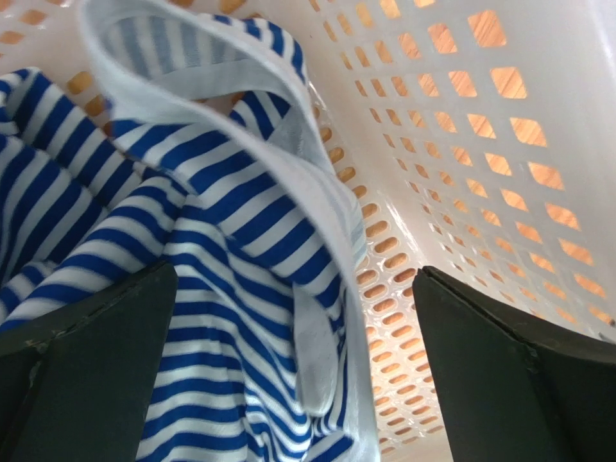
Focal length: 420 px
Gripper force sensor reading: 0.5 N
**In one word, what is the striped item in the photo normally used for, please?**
Wearing

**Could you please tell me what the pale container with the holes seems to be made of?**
It seems to be made of plastic.

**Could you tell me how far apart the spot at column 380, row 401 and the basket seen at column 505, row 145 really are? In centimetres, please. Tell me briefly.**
Close to 17.4 centimeters.

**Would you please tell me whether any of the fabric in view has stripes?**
Yes, it does.

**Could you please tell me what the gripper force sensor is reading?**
It reads 0.5 N.

